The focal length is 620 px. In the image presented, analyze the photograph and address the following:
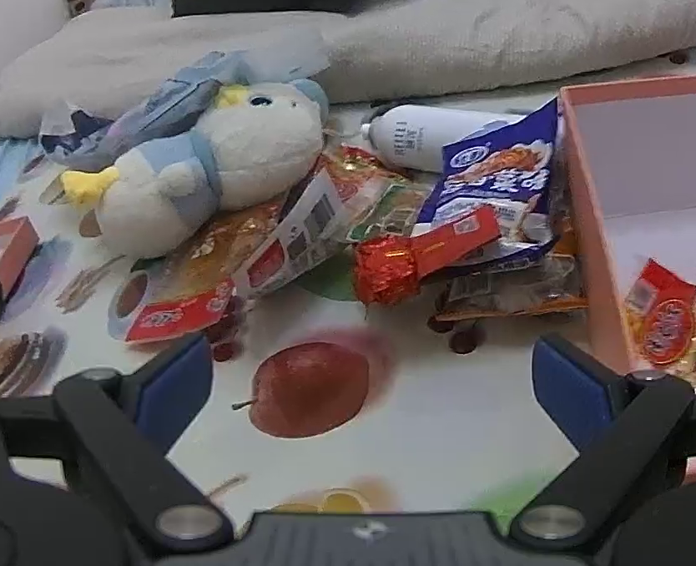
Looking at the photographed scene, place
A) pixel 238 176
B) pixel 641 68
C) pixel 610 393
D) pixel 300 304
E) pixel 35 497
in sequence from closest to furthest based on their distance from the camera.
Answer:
1. pixel 35 497
2. pixel 610 393
3. pixel 300 304
4. pixel 238 176
5. pixel 641 68

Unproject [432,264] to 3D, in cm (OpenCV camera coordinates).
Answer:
(5.1, -1.1, 37.4)

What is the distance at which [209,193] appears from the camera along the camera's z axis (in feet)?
1.735

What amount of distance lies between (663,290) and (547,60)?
324 mm

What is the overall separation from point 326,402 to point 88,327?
0.796 feet

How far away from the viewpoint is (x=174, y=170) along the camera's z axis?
50.1 centimetres

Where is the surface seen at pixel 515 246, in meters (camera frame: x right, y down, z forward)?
(0.102, -0.021, 0.370)

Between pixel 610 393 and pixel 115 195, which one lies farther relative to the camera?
pixel 115 195

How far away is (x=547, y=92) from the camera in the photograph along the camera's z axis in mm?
616

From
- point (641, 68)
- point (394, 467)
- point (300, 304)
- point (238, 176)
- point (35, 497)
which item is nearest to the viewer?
point (35, 497)

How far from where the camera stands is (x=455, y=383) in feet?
1.266

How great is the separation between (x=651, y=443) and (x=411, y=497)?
27.8cm

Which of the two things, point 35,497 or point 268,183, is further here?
point 268,183

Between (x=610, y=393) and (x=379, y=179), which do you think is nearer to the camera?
(x=610, y=393)

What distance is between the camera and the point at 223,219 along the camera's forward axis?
551 mm

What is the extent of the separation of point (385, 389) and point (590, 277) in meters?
0.147

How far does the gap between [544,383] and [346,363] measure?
30.2 cm

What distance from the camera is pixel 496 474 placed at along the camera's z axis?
329 millimetres

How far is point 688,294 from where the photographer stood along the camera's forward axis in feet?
1.225

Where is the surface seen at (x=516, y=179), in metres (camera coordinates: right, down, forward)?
(0.122, -0.073, 0.432)

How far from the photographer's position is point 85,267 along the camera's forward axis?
57.7 cm

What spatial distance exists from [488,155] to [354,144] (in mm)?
179

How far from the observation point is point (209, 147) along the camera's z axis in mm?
527
